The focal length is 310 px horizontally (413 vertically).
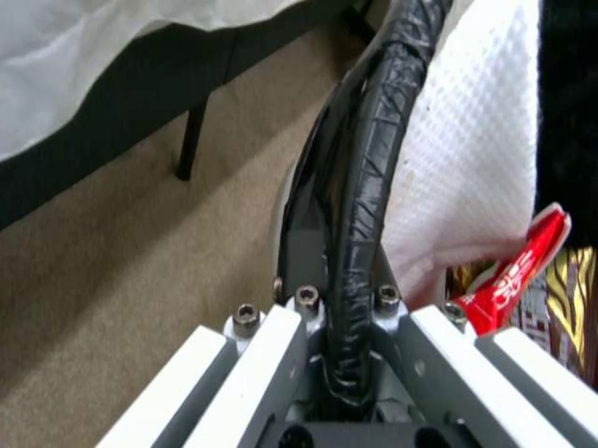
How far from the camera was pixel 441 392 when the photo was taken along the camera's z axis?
0.243ft

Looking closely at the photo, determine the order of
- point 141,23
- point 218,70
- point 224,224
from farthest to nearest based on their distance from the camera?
point 224,224 > point 218,70 > point 141,23

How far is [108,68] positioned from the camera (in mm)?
240

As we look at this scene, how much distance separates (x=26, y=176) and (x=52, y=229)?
0.245 meters

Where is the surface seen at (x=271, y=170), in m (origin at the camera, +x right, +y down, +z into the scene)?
(-0.059, -0.087, 0.694)

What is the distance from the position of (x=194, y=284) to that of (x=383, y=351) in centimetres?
45.3

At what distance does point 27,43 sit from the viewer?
0.382 feet

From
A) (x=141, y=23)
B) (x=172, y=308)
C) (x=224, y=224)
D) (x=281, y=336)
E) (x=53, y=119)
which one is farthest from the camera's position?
(x=224, y=224)

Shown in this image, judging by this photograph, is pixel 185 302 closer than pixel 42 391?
No

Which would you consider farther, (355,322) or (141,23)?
(141,23)

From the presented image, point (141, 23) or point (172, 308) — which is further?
point (172, 308)

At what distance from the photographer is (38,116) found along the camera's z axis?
0.139 m

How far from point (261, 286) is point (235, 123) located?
0.304m

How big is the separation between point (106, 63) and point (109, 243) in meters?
0.349

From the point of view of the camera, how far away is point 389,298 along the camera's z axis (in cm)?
9.8

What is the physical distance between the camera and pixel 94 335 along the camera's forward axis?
40.5 centimetres

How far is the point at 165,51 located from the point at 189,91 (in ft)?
0.283

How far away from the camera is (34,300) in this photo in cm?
38.9

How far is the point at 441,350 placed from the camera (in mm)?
74

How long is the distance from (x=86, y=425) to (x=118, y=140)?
0.266 meters

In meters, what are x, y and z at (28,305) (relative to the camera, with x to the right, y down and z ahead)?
(-0.345, 0.081, 0.384)

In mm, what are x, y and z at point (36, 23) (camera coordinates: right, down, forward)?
(-99, -56, 115)

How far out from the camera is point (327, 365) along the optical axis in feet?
0.309
